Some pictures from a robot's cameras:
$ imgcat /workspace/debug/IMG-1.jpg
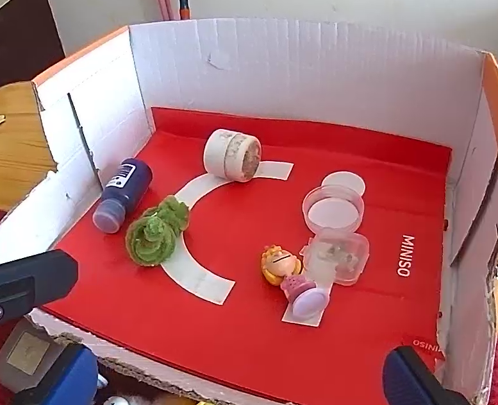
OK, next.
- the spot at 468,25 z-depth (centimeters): 98.9
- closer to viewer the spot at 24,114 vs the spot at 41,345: spot at 41,345
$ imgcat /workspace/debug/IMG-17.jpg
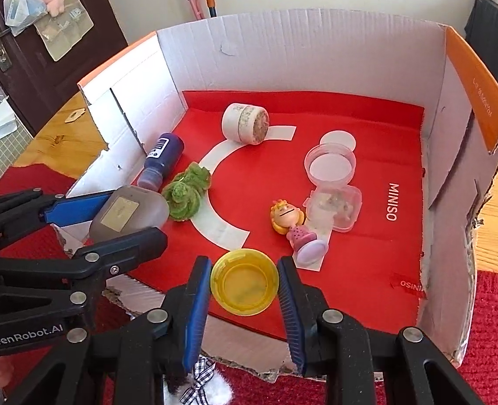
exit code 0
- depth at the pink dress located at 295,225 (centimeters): 17.3
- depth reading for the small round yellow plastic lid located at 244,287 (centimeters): 11.7
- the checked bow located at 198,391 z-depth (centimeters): 12.2
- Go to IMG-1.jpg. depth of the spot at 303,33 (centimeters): 26.4
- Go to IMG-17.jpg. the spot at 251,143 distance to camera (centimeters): 23.5
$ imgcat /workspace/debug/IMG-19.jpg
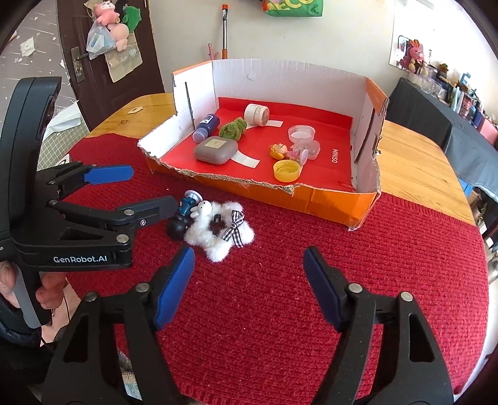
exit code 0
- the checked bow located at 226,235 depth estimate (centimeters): 16.6
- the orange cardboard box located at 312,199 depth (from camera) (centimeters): 15.4
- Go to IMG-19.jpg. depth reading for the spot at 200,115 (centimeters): 31.7
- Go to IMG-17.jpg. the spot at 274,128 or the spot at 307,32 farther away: spot at 274,128
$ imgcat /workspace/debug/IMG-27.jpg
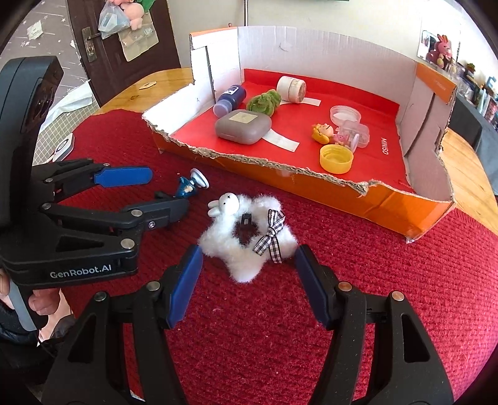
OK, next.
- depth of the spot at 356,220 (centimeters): 13.2
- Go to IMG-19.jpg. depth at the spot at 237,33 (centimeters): 91.8
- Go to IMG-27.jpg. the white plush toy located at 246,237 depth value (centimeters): 12.2
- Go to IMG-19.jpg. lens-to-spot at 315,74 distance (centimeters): 25.0
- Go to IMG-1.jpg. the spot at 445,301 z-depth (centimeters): 20.3
